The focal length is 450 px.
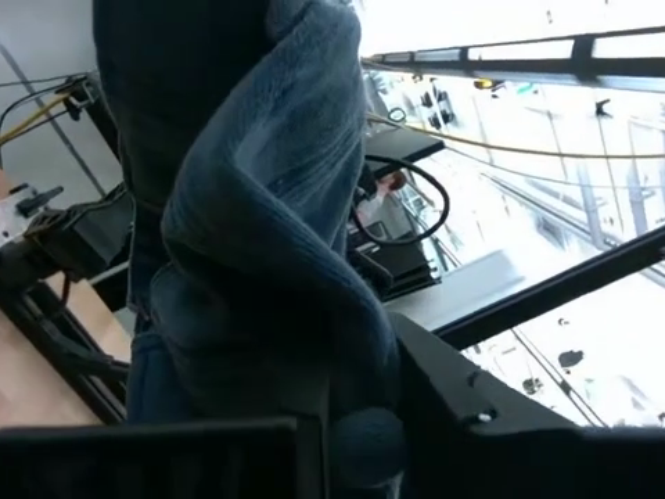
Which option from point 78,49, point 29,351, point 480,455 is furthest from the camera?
point 78,49

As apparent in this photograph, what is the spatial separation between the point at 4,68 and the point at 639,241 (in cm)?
277.1

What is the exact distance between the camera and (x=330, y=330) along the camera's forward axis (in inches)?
3.50

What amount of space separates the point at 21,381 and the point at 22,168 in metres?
1.96

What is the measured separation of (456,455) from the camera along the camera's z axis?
0.204ft

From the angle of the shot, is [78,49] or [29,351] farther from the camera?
[78,49]

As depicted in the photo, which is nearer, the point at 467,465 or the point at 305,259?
the point at 467,465

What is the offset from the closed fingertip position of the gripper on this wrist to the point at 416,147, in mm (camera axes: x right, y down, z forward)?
(147, -209, 729)

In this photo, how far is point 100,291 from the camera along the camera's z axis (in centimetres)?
77.7

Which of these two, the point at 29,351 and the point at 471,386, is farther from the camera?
the point at 29,351

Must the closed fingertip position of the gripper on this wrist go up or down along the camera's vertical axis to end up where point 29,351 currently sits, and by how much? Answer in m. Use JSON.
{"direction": "down", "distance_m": 0.110}

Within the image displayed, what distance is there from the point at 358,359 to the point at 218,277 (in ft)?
0.11

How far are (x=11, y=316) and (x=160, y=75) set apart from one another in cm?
57.6

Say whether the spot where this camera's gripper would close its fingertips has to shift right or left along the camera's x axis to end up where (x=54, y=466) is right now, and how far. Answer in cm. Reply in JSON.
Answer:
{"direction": "left", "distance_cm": 3.0}

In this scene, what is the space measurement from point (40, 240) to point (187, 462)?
0.60 meters

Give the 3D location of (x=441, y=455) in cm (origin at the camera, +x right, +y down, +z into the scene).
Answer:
(1.6, 3.1, 6.7)

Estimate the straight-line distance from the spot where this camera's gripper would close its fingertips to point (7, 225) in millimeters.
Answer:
653

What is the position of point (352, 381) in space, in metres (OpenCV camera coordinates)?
(0.004, 0.026, 0.087)

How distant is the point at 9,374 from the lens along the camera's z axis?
0.52 meters

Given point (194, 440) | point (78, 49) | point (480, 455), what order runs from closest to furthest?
point (194, 440), point (480, 455), point (78, 49)

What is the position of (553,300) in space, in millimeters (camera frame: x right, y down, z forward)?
(286, 66, 586)

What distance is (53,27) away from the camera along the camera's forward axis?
9.677 feet

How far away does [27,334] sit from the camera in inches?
22.21

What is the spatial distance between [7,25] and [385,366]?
3.24 metres

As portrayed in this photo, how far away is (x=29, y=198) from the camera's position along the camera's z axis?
643mm

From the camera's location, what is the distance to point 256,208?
0.09 m

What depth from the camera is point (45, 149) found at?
2.30 metres
